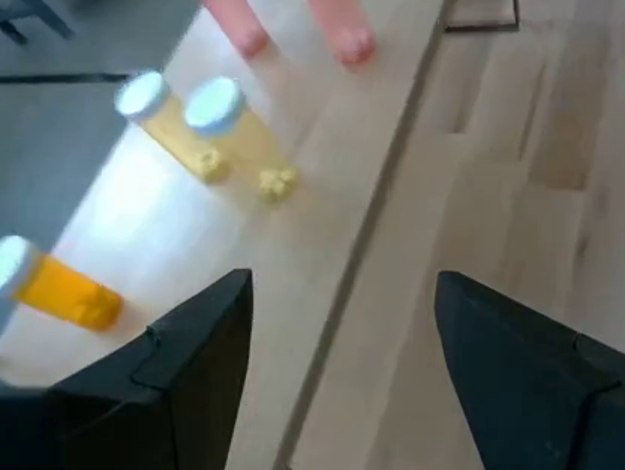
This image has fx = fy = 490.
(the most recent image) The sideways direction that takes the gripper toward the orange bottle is left.
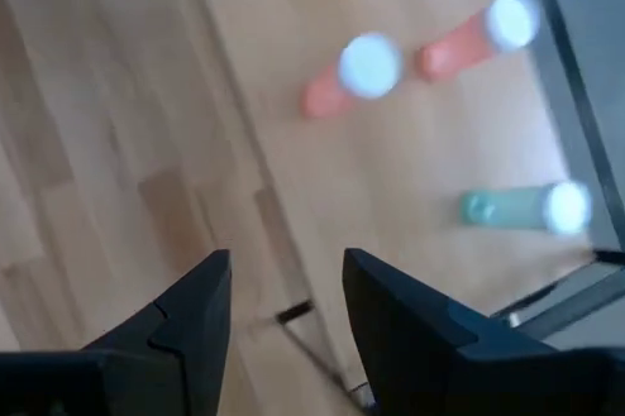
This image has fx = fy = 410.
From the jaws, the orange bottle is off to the right as seen in the photo.
